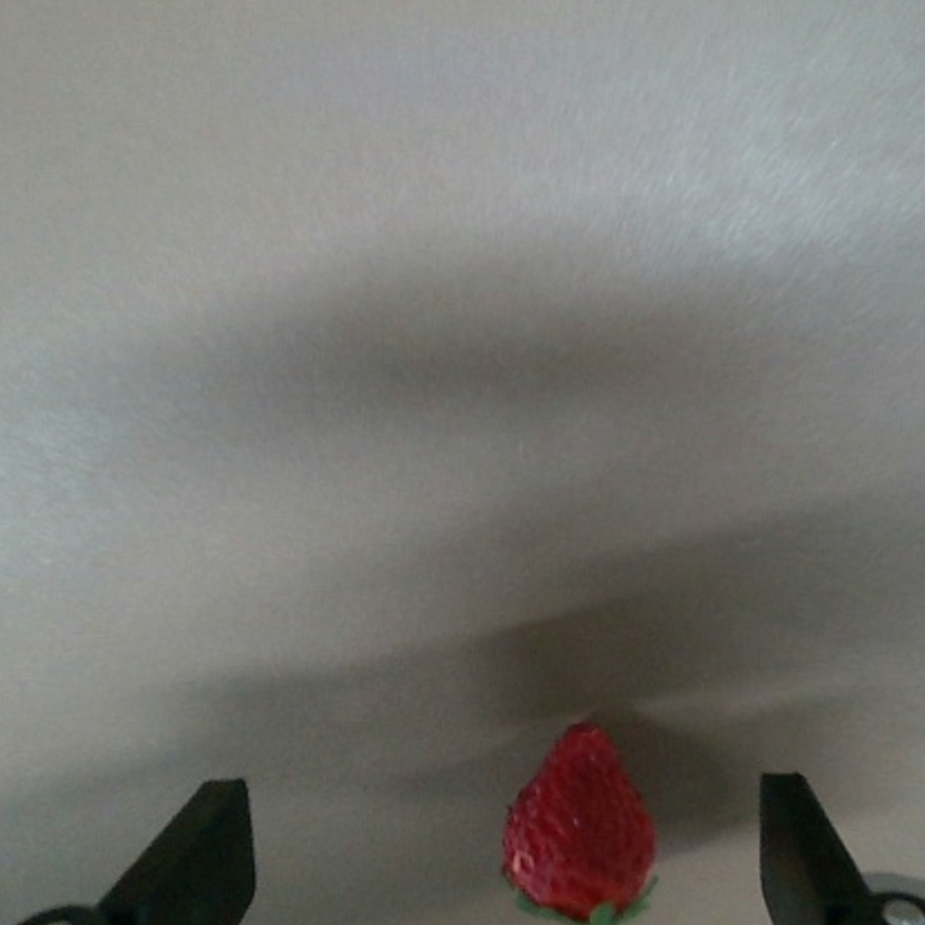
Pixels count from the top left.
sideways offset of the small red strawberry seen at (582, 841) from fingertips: 14 mm right
